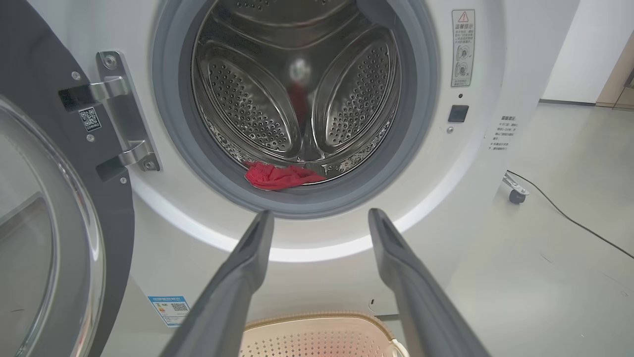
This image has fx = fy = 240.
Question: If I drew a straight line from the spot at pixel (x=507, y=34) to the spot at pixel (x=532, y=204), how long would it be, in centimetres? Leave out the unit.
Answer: 99.4

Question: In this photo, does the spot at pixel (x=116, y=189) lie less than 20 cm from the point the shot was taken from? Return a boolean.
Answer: False

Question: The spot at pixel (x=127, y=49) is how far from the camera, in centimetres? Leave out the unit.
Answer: 23.1

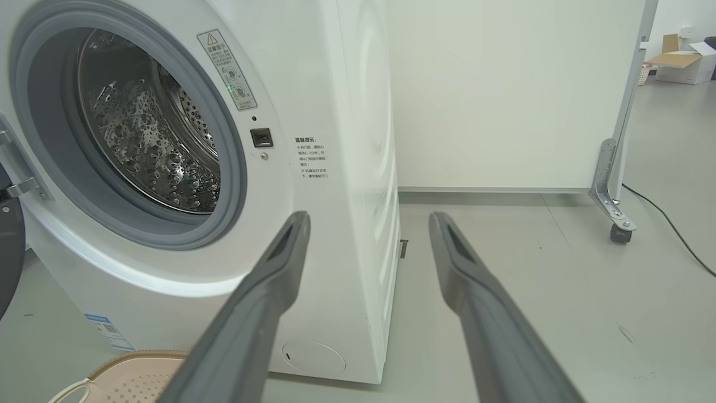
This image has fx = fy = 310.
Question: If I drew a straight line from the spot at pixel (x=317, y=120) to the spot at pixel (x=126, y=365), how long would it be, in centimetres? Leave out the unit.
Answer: 49.8

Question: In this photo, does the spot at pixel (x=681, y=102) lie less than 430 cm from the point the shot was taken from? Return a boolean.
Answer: True

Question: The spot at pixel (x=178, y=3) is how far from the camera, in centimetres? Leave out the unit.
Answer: 27.7

